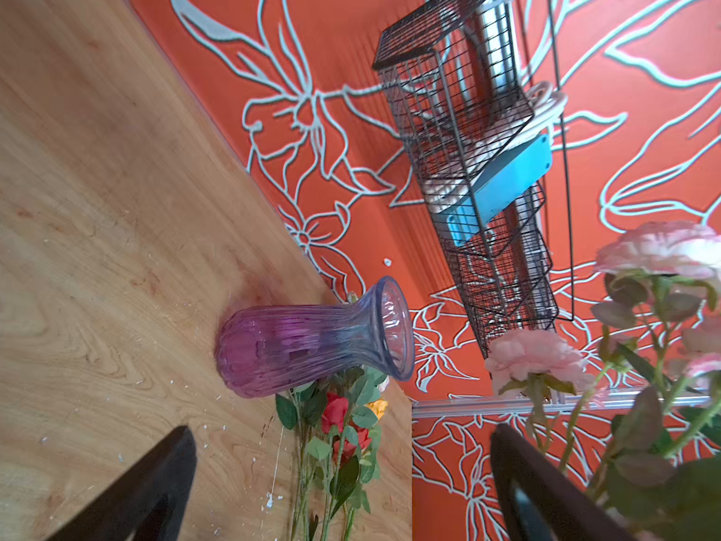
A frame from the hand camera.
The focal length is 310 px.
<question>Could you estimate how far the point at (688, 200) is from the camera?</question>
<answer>Roughly 49 cm</answer>
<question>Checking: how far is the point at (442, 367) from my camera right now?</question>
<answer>Roughly 88 cm</answer>
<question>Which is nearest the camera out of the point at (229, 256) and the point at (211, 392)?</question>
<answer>The point at (211, 392)</answer>
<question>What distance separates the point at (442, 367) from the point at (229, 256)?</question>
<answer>Roughly 66 cm</answer>
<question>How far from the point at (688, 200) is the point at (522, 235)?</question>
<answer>Roughly 22 cm</answer>
